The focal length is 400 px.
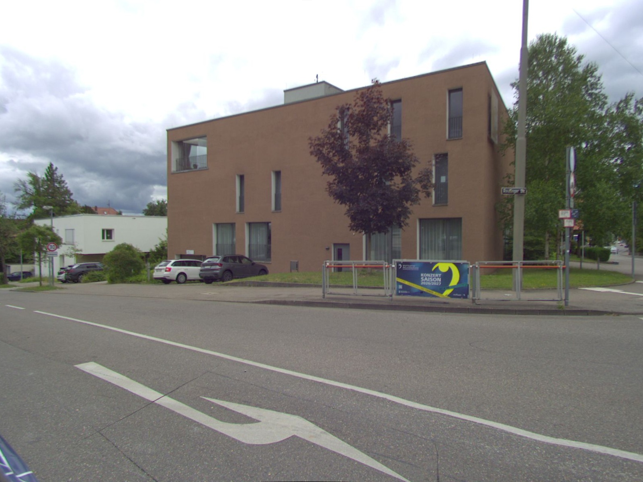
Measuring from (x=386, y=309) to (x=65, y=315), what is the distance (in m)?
9.08

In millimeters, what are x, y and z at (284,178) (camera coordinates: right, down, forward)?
(-2352, -3820, 25329)

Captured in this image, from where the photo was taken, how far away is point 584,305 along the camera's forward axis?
31.5ft

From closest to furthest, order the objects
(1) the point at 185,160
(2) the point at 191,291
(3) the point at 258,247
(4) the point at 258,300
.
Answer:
(4) the point at 258,300
(2) the point at 191,291
(3) the point at 258,247
(1) the point at 185,160

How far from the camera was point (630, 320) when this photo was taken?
832cm

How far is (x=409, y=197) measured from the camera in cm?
1600

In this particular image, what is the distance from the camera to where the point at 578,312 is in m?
9.03

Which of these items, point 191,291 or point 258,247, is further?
point 258,247

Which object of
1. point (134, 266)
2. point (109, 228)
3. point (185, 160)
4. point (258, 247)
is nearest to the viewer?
point (258, 247)

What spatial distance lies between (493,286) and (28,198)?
84.9 m

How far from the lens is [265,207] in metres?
26.2

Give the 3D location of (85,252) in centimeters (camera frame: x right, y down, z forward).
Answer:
(-2810, 137, 4687)

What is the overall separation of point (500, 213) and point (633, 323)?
1597 centimetres

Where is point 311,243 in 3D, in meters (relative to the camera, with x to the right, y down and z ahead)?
(-0.64, 0.13, 24.39)

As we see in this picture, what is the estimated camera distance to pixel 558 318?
8.80m

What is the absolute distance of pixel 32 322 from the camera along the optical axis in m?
9.98

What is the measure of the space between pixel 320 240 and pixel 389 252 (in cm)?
424

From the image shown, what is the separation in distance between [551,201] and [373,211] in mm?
8731

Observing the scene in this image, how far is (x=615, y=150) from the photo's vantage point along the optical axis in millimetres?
19036

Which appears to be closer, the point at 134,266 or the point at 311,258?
the point at 311,258

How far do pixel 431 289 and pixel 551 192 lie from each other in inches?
456

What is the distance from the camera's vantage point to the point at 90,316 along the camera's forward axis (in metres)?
10.8
